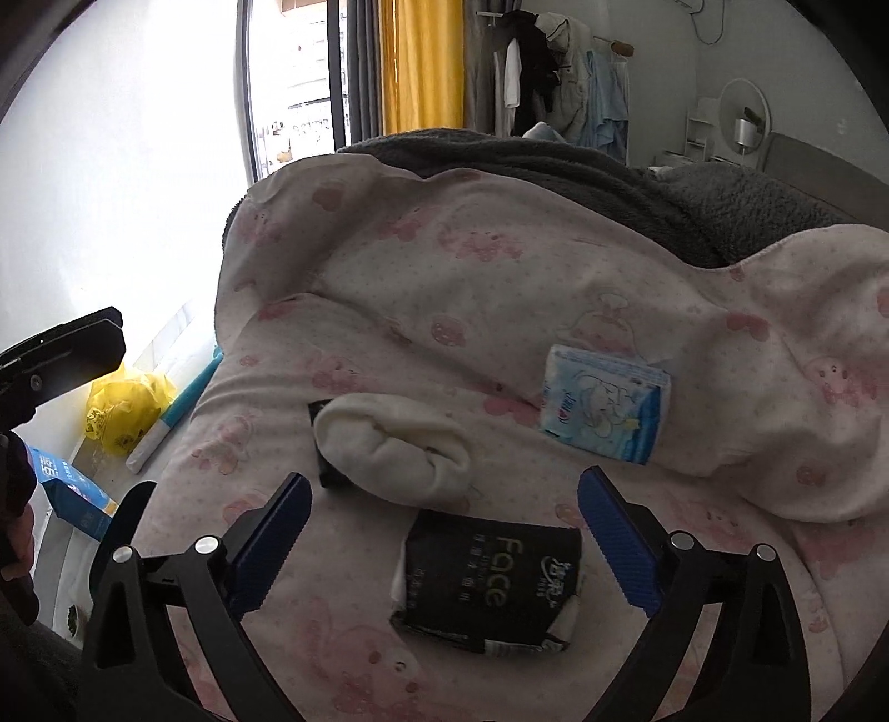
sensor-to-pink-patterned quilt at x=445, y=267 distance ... 24.1 cm
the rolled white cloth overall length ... 7.1 cm
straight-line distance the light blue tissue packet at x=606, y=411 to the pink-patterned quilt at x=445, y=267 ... 14.9 cm
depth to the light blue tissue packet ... 17.2 cm
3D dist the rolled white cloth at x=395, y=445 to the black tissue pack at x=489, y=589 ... 7.0 cm
